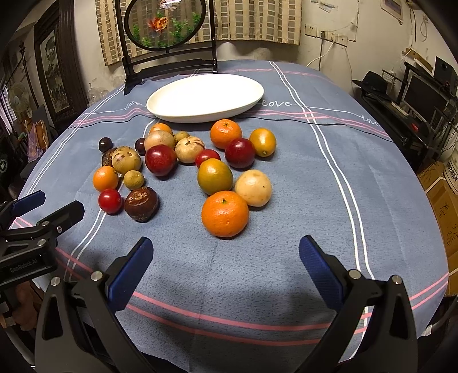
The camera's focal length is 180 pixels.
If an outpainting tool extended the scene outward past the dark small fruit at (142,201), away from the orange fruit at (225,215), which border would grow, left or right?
Left
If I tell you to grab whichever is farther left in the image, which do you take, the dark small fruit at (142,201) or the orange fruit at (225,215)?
The dark small fruit
